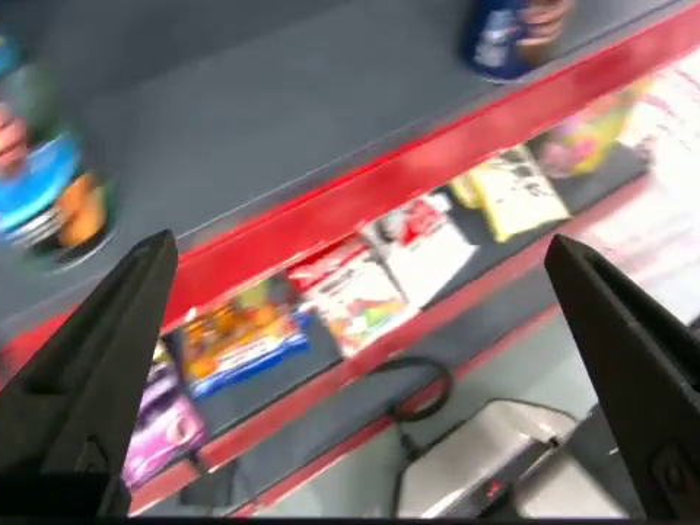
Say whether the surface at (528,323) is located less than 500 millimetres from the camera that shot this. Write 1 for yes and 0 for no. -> 0
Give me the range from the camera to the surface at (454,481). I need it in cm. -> About 90.1 centimetres.
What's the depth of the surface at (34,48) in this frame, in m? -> The depth is 0.345 metres.
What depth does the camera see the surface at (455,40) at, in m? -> Roughly 0.355 metres.
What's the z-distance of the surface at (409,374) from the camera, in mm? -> Close to 1051 millimetres.
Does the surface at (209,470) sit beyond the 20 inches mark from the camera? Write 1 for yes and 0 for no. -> 1
